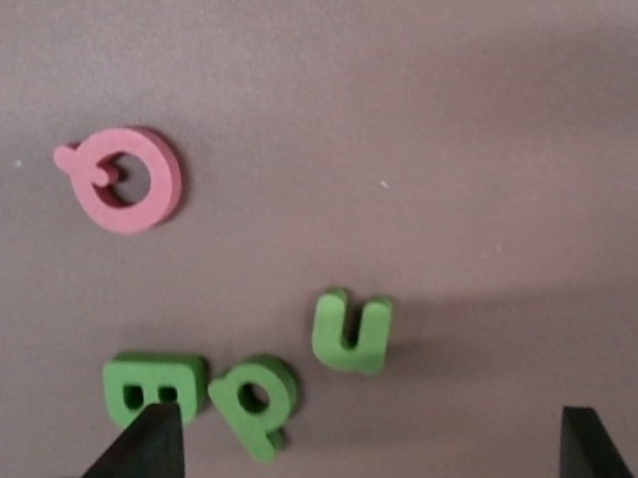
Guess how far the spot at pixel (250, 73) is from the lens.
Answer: Approximately 0.202 meters.
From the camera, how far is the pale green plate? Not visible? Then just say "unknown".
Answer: unknown
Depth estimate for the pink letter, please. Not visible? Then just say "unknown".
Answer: Close to 0.219 meters.
